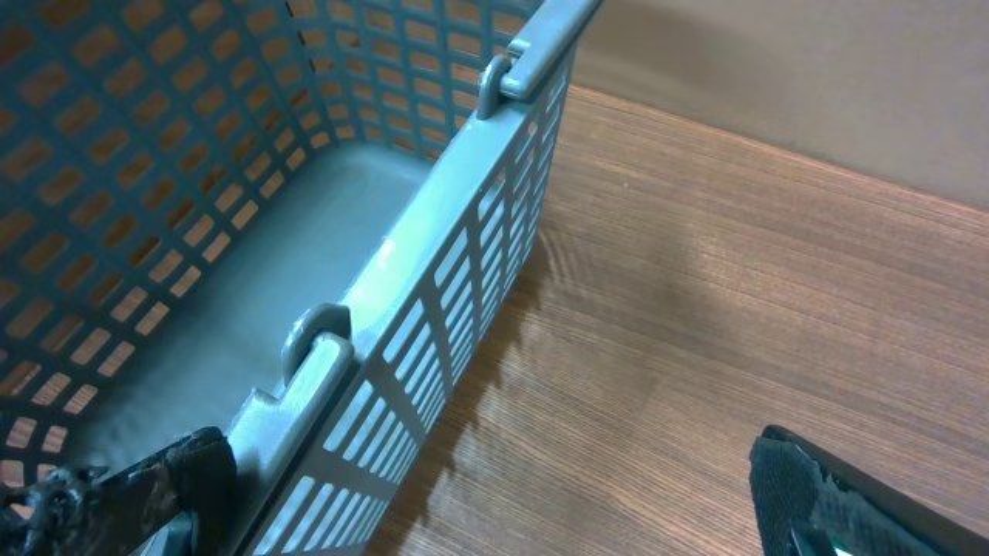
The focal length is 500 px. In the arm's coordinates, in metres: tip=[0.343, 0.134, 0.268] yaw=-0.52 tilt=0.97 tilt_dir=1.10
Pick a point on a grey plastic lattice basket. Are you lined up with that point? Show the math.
Grey plastic lattice basket: pixel (193, 110)
Spot straight below the gripper: (519, 529)
Gap right in the image ≈ -0.223 m
Gap up in the image ≈ 0.255 m
Image right, in the arm's axes = (cos(yaw), sin(yaw)) = (cos(-0.52), sin(-0.52)) = (0.868, -0.497)
Image up, in the arm's axes = (-sin(yaw), cos(yaw)) = (0.497, 0.868)
Move = gap right · image right + gap up · image up = -0.223 · (0.868, -0.497) + 0.255 · (0.497, 0.868) = (-0.067, 0.332) m
Target = tip + move = (0.343, 0.134) + (-0.067, 0.332) = (0.276, 0.466) m
Distance to move = √((-0.067)² + 0.332²) = 0.339 m
Lined up (within 0.02 m)? 0.339 ≥ 0.02, so no
